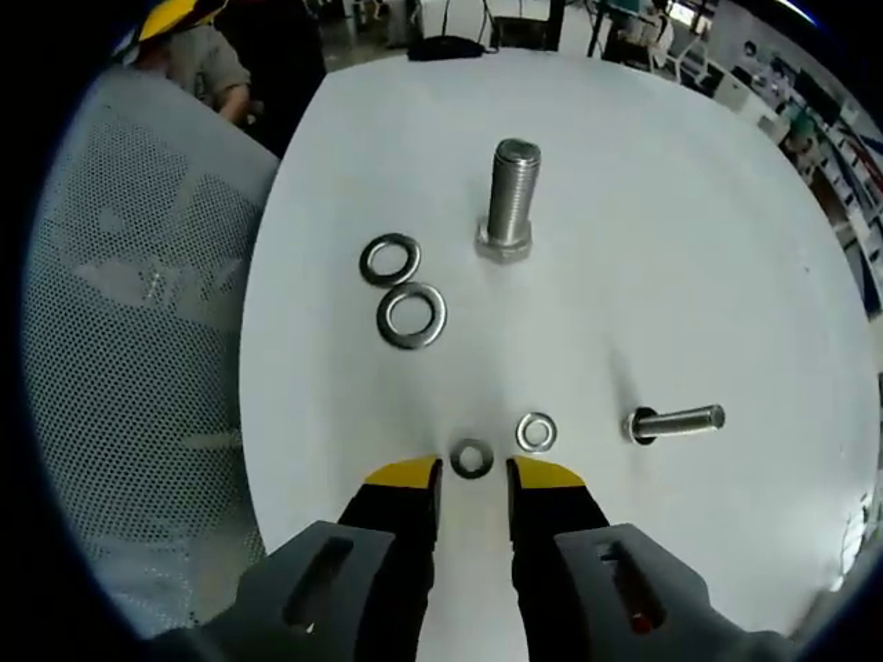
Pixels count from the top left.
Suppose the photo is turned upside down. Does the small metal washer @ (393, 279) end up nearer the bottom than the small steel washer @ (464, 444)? yes
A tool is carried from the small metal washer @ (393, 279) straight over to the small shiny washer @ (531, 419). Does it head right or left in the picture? right
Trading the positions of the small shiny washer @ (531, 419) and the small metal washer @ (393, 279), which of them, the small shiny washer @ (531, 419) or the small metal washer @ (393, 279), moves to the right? the small metal washer
